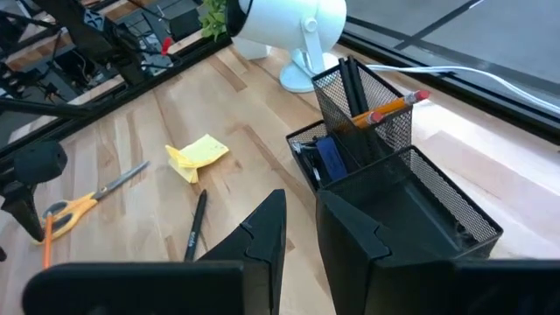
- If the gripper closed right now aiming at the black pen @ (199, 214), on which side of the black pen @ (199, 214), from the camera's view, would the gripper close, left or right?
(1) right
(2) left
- 1
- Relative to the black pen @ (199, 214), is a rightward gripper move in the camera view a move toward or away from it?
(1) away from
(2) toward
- 1
